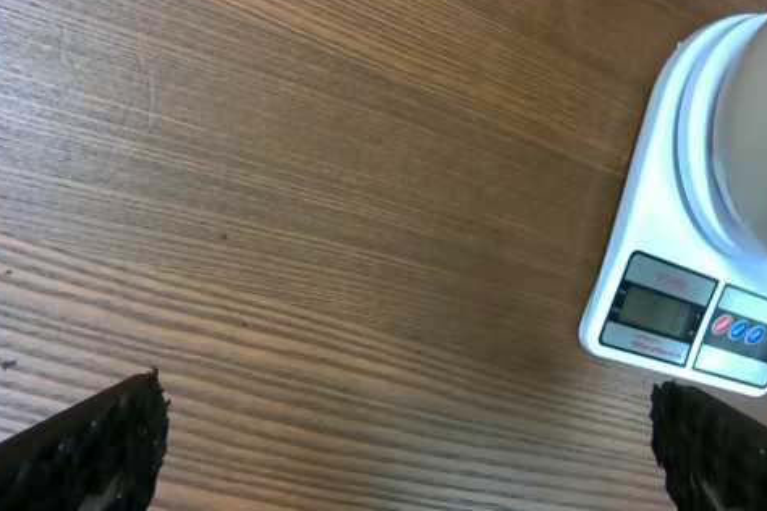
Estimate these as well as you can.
> Along the gripper's axis, how far is the display at (x=652, y=311) ahead of the jaws (cm)? Return JSON.
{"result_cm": 17.0}
> In which direction and by how much should the end effector translate sideways to align with the display at (x=652, y=311) (cm)? Return JSON. Use signs: + is right.
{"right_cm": 12.9}
